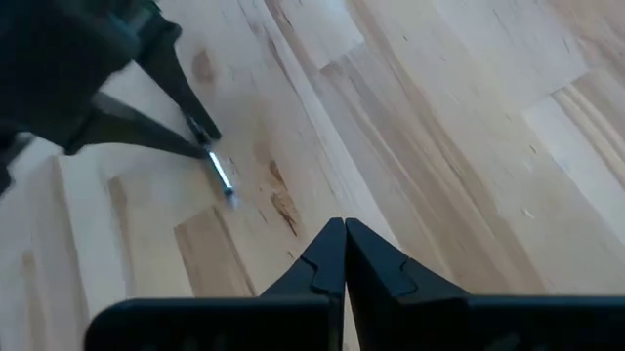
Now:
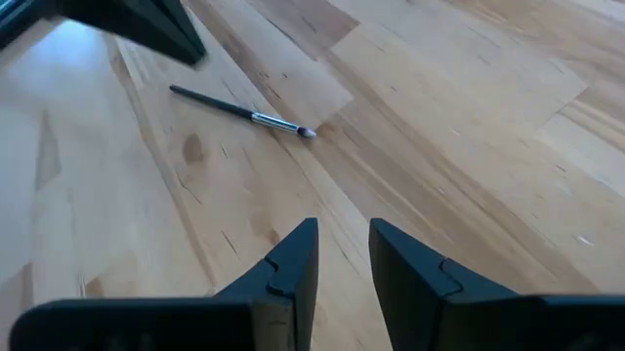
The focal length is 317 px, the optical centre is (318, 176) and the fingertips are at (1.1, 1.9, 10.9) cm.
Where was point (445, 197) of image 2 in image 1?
[427, 157]
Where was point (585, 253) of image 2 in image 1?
[526, 224]
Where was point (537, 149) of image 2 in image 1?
[519, 127]
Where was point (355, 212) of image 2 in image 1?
[346, 156]
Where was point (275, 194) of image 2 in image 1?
[278, 126]
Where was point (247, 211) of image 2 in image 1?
[251, 138]
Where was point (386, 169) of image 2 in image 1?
[380, 120]
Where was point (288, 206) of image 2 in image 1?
[289, 141]
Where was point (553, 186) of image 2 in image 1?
[519, 162]
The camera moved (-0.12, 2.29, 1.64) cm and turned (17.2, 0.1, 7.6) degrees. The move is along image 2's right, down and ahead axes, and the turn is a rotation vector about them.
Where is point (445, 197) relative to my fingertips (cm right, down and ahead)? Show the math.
In image 1: (427, 157)
Lens distortion: small
Without the rotation = (427, 157) rotated by (-17.2, -0.1, -7.6) degrees = (432, 239)
Parallax in y = 239 - 197 = 42 px
Pixels from centre = 239 - 176 = 63 px
Depth = (focal length × move down - pixels from centre × move ahead) / parallax = (317 × 2.29 - 63 × 1.64) / 42 = (725.93 - 103.32) / 42 = 622.61 / 42 = 14.8 cm
Right of the camera = (x - centre x) × depth / focal length = (445 - 318) × 14.8 / 317 = 5.9 cm
Down from the camera = (y - centre y) × depth / focal length = (197 - 176) × 14.8 / 317 = 1.0 cm
Offset = (right, down, depth) - fingertips = (5.9, 1.0, 14.8) - (1.1, 1.9, 10.9) = (4.8, -0.9, 3.9) cm
If I closed now, would that point be between the fingertips? no
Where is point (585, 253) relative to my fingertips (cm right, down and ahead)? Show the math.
In image 1: (526, 224)
Lens distortion: small
Without the rotation = (526, 224) rotated by (-17.2, -0.1, -7.6) degrees = (554, 297)
Parallax in y = 297 - 253 = 44 px
Pixels from centre = 297 - 176 = 121 px
Depth = (focal length × move down - pixels from centre × move ahead) / parallax = (317 × 2.29 - 121 × 1.64) / 44 = (725.93 - 198.44) / 44 = 527.49 / 44 = 12.0 cm
Right of the camera = (x - centre x) × depth / focal length = (585 - 318) × 12.0 / 317 = 10.1 cm
Down from the camera = (y - centre y) × depth / focal length = (253 - 176) × 12.0 / 317 = 2.9 cm
Offset = (right, down, depth) - fingertips = (10.1, 2.9, 12.0) - (1.1, 1.9, 10.9) = (9.0, 1.0, 1.1) cm
If I closed now, would that point be between the fingertips? no
